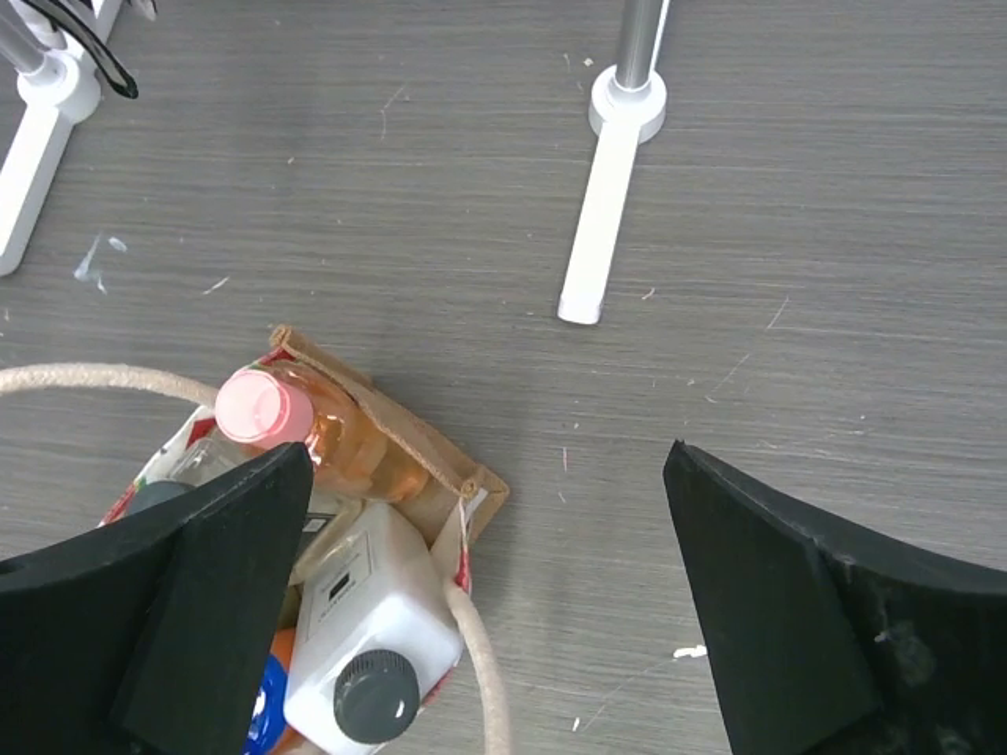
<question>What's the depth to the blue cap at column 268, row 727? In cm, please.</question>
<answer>28.3 centimetres</answer>
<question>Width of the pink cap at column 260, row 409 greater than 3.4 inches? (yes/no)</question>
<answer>no</answer>
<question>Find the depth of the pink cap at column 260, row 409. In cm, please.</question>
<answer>25.4 centimetres</answer>
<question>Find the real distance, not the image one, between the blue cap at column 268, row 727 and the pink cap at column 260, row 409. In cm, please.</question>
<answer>15.1 centimetres</answer>
